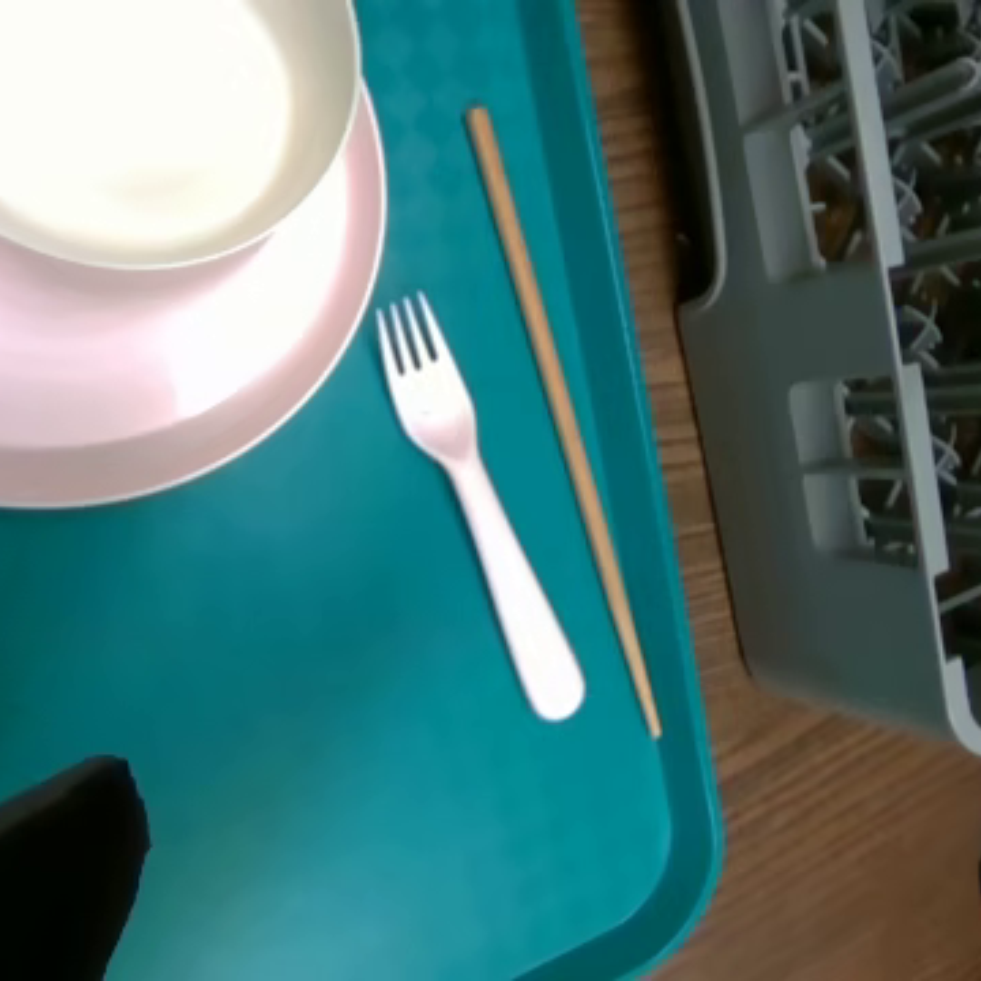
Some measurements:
robot gripper, avoid the bare wooden chopstick at pixel x=483, y=132: which vertical image direction? down
Looking at this photo, which direction (right or left) should the gripper shift to line up with the white fork at pixel x=434, y=404? left
i'm wondering: would 50 cm forward leave the fingertips short of the bare wooden chopstick at pixel x=483, y=132? Write 1 for yes and 0 for no. 0
Which sideways direction, as seen in the image, moves the gripper away from the bare wooden chopstick at pixel x=483, y=132? right
Taking the white plate at pixel x=4, y=377 as the fixed target, in which direction, right or left, must the smooth teal plastic tray at pixel x=227, y=630 travel within the frame? left
